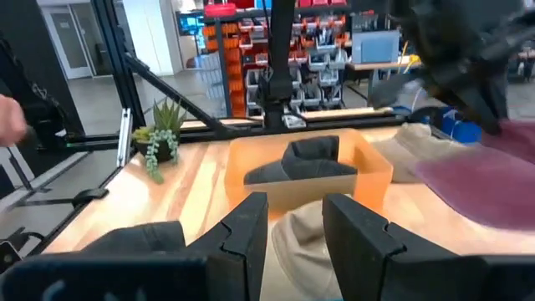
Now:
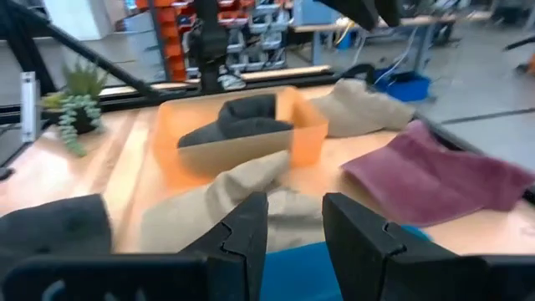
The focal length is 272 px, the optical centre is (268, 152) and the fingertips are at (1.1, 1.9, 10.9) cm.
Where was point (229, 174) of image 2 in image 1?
[294, 214]
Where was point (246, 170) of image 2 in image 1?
[310, 211]
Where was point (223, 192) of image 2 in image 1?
[290, 231]
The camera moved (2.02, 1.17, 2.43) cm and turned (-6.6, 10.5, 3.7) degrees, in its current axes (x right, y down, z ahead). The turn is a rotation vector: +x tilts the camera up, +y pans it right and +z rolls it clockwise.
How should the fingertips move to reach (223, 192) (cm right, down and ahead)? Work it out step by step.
Same point in image 1: (290, 231)
Lens distortion: small
With the camera's turn undone = (290, 231) rotated by (6.6, -10.5, -3.7) degrees = (244, 198)
Shift in x = 244 - 223 = 21 px
Pixels from centre = 244 - 268 = -24 px
Depth = (focal length * move right - pixels from centre * move ahead) / shift = (272 * 2.02 - (-24) * 2.43) / 21 = (549.44 - (-58.32)) / 21 = 607.76 / 21 = 28.9 cm
Right of the camera = (x - centre x) * depth / focal length = (223 - 268) * 28.9 / 272 = -4.8 cm
Down from the camera = (y - centre y) * depth / focal length = (192 - 152) * 28.9 / 272 = 4.2 cm
Offset = (right, down, depth) - fingertips = (-4.8, 4.2, 28.9) - (1.1, 1.9, 10.9) = (-5.9, 2.3, 18.0) cm
Would closing now pinch that exact spot? no
